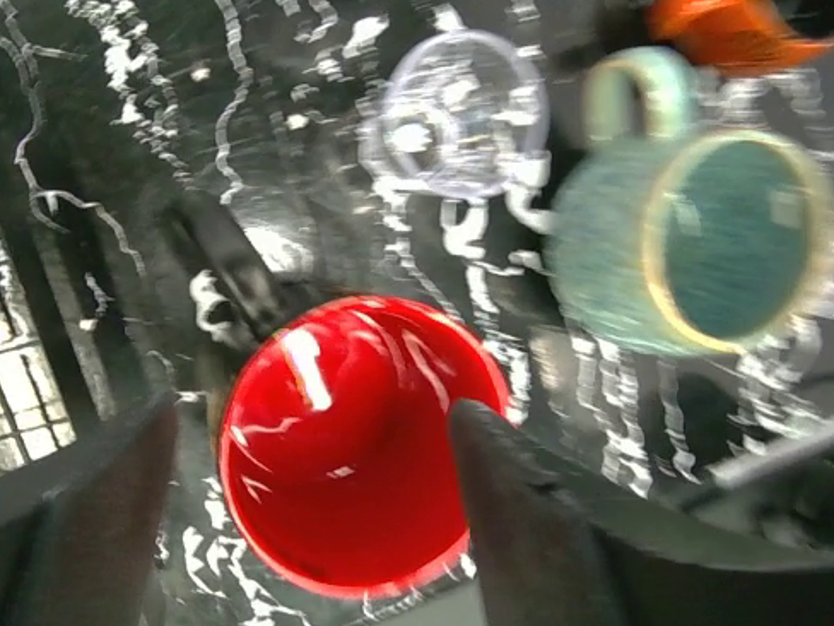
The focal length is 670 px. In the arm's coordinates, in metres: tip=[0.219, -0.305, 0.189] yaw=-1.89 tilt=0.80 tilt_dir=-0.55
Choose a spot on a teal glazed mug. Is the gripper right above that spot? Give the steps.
Teal glazed mug: at (693, 233)
Where the gripper would land: (235, 337)
Error right in the picture ≈ 0.236 m
Error up in the picture ≈ 0.055 m
Picture right, in the arm's axes = (cos(yaw), sin(yaw)) = (cos(-1.89), sin(-1.89)) = (-0.314, -0.949)
Picture up, in the arm's axes = (-sin(yaw), cos(yaw)) = (0.949, -0.314)
Move = error right × picture right + error up × picture up = 0.236 × (-0.314, -0.949) + 0.055 × (0.949, -0.314) = (-0.022, -0.241) m
Target = tip + move = (0.219, -0.305) + (-0.022, -0.241) = (0.197, -0.546) m
Distance to move = √((-0.022)² + (-0.241)²) = 0.242 m
Lined up (within 0.02 m)? 0.242 ≥ 0.02, so no
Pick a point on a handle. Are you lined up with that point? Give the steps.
Handle: at (658, 70)
Where the gripper would land: (235, 337)
Error right in the picture ≈ 0.169 m
Error up in the picture ≈ 0.118 m
Picture right, in the arm's axes = (cos(yaw), sin(yaw)) = (cos(-1.89), sin(-1.89)) = (-0.314, -0.949)
Picture up, in the arm's axes = (-sin(yaw), cos(yaw)) = (0.949, -0.314)
Move = error right × picture right + error up × picture up = 0.169 × (-0.314, -0.949) + 0.118 × (0.949, -0.314) = (0.059, -0.197) m
Target = tip + move = (0.219, -0.305) + (0.059, -0.197) = (0.278, -0.502) m
Distance to move = √(0.059² + (-0.197)²) = 0.206 m
Lined up (within 0.02 m)? 0.206 ≥ 0.02, so no
